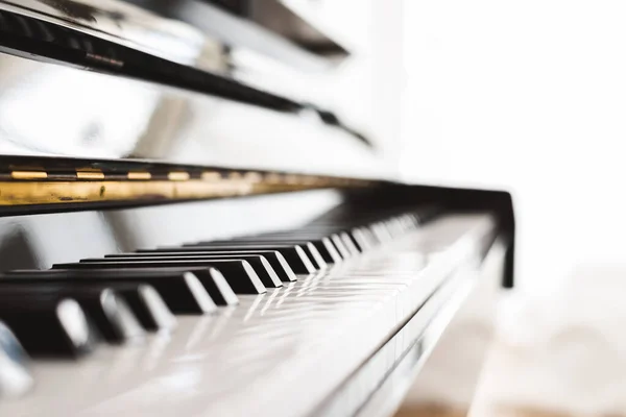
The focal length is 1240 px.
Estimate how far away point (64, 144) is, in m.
0.560
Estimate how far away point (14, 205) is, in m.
0.537
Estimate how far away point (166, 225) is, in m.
0.688
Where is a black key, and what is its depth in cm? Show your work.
Location: (163, 280)
Opposite edges: (2, 274), (207, 293)
Size in the image = sqrt((207 - 2)^2 + (293 - 274)^2) = 206 px
Real size: about 7.8 cm
Distance from the camera = focal length * real size / size in the image = 1240 * 7.8 / 206 = 47.0 cm
